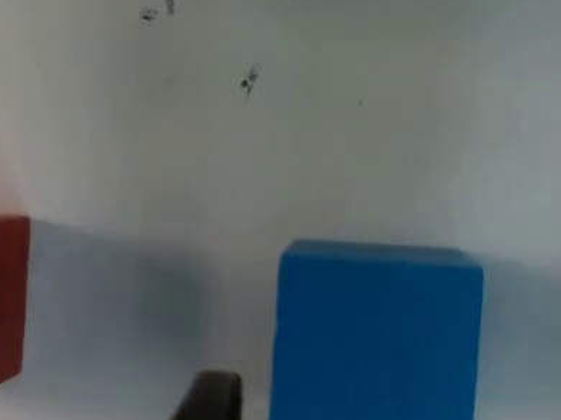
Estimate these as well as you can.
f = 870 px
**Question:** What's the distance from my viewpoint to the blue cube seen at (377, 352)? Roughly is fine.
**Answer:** 9 in from the camera.

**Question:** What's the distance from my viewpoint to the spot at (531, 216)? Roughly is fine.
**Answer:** 10 in from the camera.

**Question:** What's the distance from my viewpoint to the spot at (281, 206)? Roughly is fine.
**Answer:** 11 in from the camera.

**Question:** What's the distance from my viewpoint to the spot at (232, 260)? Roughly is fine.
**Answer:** 11 in from the camera.

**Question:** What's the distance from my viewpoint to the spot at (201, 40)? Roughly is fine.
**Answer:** 11 in from the camera.

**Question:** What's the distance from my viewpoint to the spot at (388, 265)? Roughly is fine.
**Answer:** 9 in from the camera.

